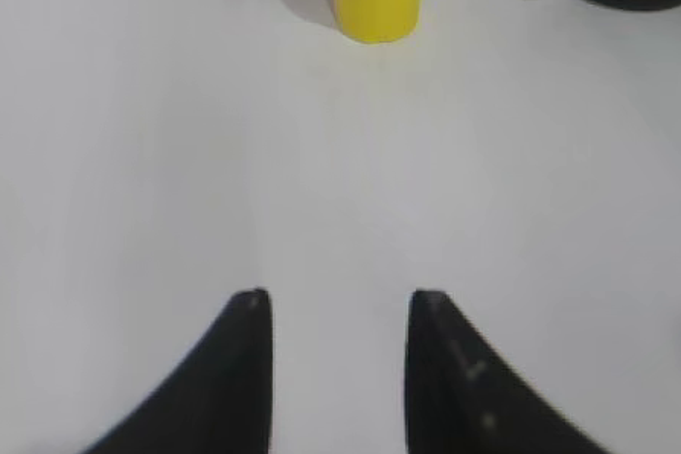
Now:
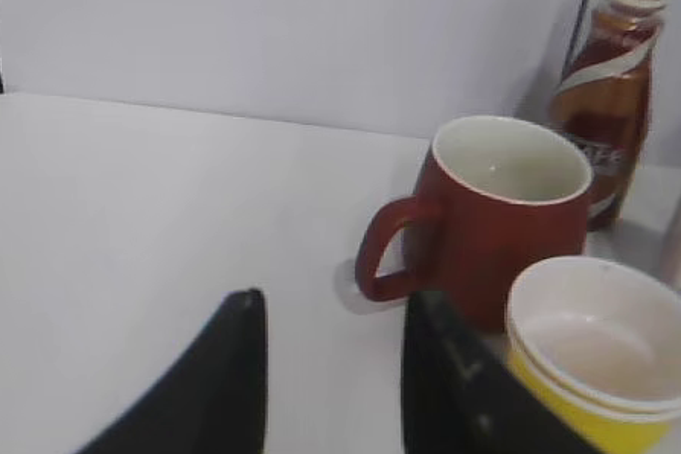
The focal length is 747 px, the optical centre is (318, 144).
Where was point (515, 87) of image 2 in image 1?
out of view
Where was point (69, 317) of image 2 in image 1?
[3, 20]
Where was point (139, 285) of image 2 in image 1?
out of view
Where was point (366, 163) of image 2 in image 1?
out of view
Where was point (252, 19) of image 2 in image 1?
out of view
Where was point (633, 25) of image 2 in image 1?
out of view
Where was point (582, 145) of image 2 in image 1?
out of view
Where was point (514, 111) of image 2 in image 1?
out of view
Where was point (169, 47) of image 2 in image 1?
out of view
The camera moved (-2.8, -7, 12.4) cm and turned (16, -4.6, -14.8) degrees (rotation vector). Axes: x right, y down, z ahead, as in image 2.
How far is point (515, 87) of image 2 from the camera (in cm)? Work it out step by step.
In image 1: out of view, so can't triangulate
Estimated depth ≈ 54.0 cm
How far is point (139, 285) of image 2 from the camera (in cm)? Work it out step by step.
In image 1: out of view, so can't triangulate
Estimated depth ≈ 39.0 cm
